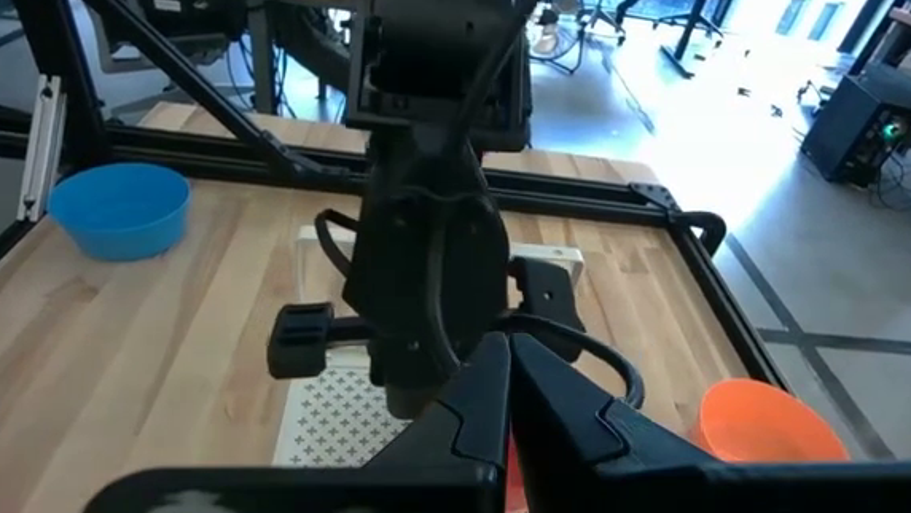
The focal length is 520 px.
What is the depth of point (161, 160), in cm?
61.1
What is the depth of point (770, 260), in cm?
234.3
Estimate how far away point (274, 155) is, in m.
0.606
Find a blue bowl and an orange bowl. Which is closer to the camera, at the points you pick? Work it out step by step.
Blue bowl: pixel (120, 203), depth ≈ 53.4 cm
Orange bowl: pixel (757, 426), depth ≈ 44.7 cm
Comparison: 44.7 < 53.4
Answer: orange bowl
